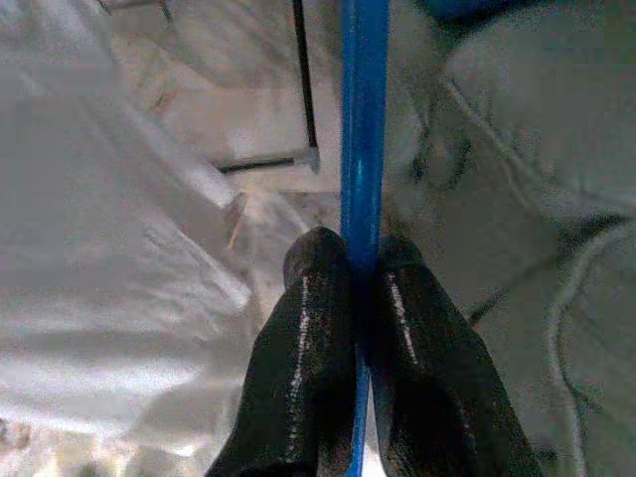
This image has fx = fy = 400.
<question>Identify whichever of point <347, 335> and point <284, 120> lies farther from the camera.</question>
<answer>point <284, 120></answer>
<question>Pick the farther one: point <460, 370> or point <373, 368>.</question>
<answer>point <373, 368></answer>
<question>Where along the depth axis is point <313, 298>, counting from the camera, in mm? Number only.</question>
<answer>67</answer>
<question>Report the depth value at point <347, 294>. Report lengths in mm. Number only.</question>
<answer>71</answer>
